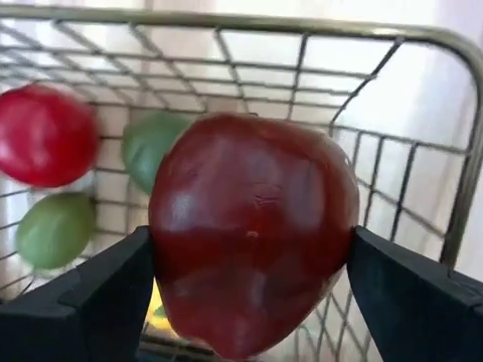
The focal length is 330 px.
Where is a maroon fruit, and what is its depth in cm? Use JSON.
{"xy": [249, 226], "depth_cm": 8.6}
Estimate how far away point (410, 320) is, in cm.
7.3
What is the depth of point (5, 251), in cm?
28.6
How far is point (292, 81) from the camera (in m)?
0.217
